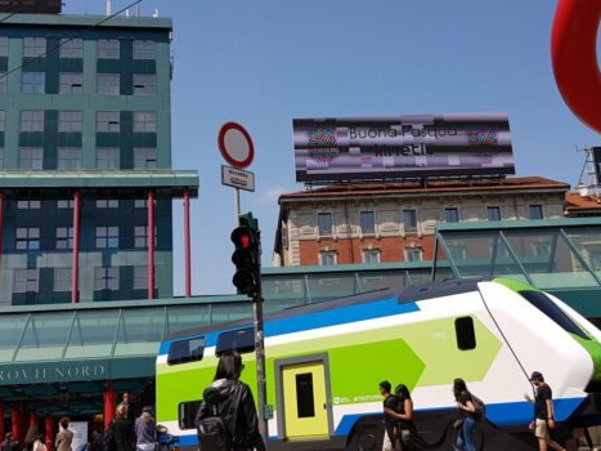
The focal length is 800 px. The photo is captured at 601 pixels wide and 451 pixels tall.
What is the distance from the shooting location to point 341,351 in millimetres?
15002

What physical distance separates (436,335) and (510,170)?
50.3 metres

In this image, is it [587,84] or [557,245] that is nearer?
[587,84]

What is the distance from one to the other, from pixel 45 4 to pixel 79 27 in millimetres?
3847

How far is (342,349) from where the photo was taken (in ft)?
49.2

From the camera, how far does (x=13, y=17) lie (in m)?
52.2

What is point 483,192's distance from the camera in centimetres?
6064

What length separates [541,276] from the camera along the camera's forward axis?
21.4 meters

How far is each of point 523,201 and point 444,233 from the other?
40853 mm

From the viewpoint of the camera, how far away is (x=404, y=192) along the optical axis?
60.5m

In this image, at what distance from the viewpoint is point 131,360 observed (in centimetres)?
2736

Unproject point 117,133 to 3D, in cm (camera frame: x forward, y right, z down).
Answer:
(5232, -1199, -604)

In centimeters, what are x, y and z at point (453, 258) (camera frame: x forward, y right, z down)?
(2200, 424, 91)

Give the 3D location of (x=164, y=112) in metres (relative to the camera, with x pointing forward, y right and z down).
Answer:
(53.48, -9.15, -7.56)

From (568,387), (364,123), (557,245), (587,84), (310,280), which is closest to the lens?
(587,84)

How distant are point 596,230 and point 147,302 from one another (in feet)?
56.1

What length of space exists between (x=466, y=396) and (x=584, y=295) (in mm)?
10428

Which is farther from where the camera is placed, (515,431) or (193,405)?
(193,405)

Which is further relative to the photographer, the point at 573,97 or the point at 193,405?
the point at 193,405

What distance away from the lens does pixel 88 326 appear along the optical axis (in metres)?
29.9

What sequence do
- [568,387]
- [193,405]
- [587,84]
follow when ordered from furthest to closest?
[193,405] → [568,387] → [587,84]

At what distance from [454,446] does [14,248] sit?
42.1m

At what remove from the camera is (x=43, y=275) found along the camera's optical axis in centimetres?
4919
